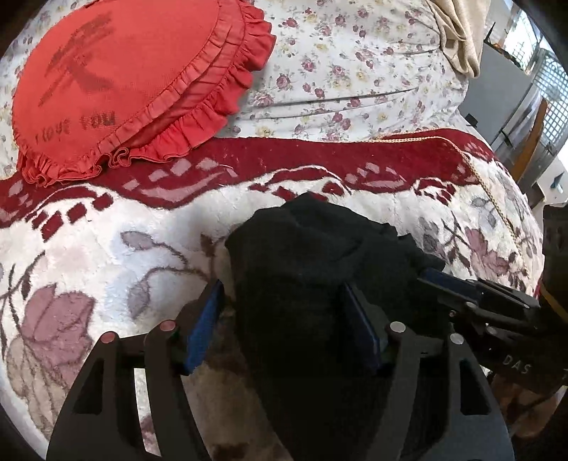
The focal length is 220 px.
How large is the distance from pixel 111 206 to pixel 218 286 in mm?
144

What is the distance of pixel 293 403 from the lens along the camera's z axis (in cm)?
7.8

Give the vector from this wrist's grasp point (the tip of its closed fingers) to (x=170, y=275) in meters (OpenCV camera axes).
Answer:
(-0.079, -0.004, 0.010)

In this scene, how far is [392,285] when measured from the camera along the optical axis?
129 millimetres

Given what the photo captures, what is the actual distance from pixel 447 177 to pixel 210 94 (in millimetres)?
445

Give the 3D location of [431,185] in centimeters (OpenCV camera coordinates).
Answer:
(28.4, -8.9, 33.5)

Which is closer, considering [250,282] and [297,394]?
[297,394]

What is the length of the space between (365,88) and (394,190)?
0.821 ft

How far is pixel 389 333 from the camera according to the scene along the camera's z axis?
7.0 centimetres

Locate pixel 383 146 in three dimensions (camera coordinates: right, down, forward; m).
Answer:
(0.200, -0.167, 0.368)

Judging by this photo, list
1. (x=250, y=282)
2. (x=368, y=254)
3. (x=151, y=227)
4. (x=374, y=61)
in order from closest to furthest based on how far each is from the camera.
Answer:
(x=250, y=282), (x=368, y=254), (x=151, y=227), (x=374, y=61)

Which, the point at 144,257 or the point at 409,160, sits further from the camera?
the point at 409,160

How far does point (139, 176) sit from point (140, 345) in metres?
0.188

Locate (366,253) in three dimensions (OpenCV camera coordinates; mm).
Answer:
(54, 13, 132)

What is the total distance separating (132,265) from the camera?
13.5 cm

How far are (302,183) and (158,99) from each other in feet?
0.629

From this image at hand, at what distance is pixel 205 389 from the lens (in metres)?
0.103

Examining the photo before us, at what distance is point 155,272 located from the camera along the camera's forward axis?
139 millimetres

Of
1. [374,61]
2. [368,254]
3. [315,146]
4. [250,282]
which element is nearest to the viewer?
[250,282]

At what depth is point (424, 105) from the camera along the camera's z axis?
0.419 meters

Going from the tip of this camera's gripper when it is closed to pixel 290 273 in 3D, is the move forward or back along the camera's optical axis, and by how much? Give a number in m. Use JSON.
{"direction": "back", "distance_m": 0.021}

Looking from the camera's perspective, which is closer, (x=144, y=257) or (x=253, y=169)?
(x=144, y=257)

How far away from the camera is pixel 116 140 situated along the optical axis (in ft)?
0.580

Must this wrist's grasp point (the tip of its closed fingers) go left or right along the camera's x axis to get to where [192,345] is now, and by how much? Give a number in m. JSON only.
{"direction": "left", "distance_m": 0.033}

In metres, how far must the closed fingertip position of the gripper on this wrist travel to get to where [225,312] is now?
0.041

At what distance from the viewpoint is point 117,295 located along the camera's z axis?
11.8 cm

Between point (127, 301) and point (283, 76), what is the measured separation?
14.84 inches
